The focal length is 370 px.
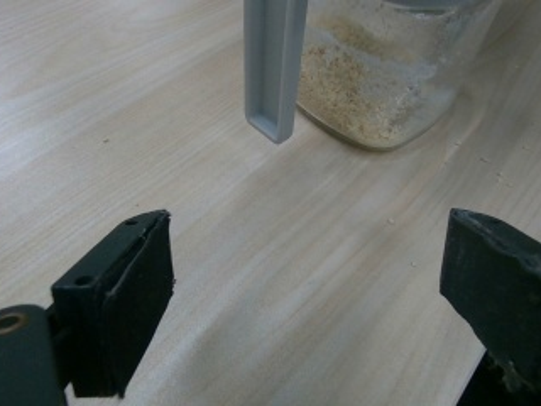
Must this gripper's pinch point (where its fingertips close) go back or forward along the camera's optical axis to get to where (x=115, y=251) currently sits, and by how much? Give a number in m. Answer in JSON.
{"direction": "back", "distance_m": 0.038}

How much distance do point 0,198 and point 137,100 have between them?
7.7 centimetres

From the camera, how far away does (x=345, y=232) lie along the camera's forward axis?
0.146 metres

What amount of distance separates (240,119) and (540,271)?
0.147 m

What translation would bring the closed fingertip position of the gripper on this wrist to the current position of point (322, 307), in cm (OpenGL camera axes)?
(0.6, -2.9, -1.5)

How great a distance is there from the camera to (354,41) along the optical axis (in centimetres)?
13.6

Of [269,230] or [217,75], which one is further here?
[217,75]

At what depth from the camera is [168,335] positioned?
0.403 ft

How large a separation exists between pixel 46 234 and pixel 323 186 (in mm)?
114

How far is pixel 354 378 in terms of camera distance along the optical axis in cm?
11.5

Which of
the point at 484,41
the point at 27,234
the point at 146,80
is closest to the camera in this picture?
the point at 27,234

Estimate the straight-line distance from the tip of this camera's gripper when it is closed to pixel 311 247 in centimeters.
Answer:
3.1

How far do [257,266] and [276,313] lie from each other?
0.063 ft

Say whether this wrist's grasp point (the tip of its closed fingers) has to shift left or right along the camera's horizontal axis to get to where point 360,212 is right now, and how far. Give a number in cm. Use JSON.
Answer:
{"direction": "right", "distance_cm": 2.5}

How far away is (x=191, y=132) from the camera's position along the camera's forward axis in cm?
17.9

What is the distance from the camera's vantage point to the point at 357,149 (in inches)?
6.77

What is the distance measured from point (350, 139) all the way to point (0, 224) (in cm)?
15.3

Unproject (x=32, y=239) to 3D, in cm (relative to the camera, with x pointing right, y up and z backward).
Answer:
(-9.3, -1.4, -14.4)

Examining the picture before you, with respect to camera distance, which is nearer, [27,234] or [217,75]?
[27,234]

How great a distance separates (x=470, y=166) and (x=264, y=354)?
0.124 m

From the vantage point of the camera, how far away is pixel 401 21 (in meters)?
0.122

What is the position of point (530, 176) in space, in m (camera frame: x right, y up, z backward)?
(0.118, 0.012, -0.162)

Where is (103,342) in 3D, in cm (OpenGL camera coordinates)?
(-2.9, -2.5, -6.5)

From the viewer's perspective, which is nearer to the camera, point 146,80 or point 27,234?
point 27,234

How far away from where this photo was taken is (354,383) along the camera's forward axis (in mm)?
114

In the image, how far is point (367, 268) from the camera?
0.137 metres

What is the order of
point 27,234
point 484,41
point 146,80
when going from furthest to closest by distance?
point 484,41 > point 146,80 > point 27,234
